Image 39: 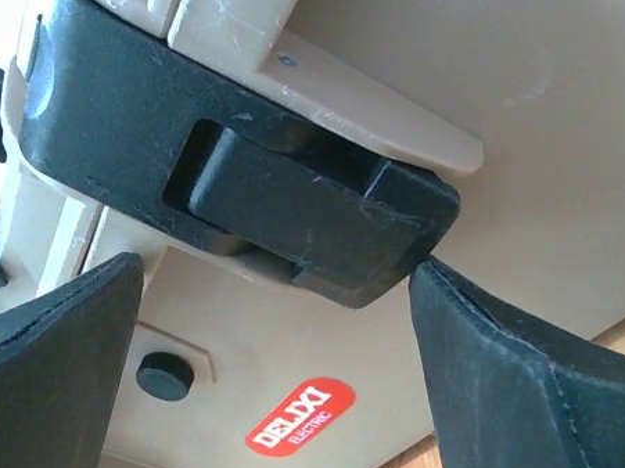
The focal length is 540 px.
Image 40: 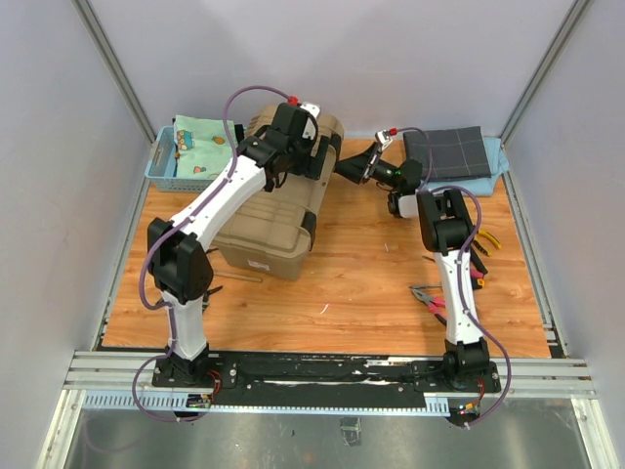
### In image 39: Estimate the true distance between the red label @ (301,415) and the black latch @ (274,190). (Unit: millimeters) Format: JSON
{"result_mm": 152}

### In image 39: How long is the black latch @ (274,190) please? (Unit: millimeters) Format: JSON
{"result_mm": 100}

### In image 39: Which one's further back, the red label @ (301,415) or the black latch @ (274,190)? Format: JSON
{"result": "red label"}

